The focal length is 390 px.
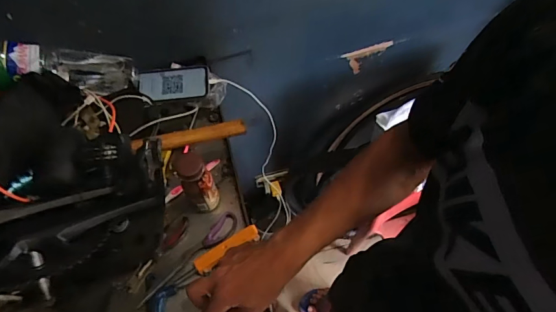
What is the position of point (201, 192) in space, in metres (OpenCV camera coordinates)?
(-0.118, 0.057, 0.608)

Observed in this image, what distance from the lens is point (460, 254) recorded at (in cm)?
27.9

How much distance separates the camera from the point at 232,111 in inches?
38.74

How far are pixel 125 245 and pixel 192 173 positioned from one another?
16.3 cm

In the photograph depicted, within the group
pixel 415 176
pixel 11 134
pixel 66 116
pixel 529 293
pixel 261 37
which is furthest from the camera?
pixel 261 37

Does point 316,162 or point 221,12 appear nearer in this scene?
point 221,12

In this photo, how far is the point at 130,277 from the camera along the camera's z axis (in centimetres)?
62.3

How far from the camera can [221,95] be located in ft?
2.602

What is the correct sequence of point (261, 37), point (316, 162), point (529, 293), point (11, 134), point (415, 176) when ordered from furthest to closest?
1. point (316, 162)
2. point (261, 37)
3. point (11, 134)
4. point (415, 176)
5. point (529, 293)

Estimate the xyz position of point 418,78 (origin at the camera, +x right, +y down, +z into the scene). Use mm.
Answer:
(389, -215, 1085)

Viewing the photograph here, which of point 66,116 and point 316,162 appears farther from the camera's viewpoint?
point 316,162

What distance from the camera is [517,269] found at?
0.237 metres

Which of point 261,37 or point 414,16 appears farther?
point 414,16

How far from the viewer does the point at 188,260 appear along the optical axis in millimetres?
625

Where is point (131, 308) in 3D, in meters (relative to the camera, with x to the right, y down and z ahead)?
(-0.222, 0.232, 0.596)

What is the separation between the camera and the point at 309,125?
115.0 cm

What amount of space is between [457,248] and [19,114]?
0.706 metres

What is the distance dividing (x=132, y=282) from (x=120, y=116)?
11.95 inches

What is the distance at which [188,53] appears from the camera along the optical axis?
86.7cm

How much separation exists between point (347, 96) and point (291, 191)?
0.384 meters

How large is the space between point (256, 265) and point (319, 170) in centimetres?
69.1

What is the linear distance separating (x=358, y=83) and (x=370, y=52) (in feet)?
0.362

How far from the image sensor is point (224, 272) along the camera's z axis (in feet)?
1.631
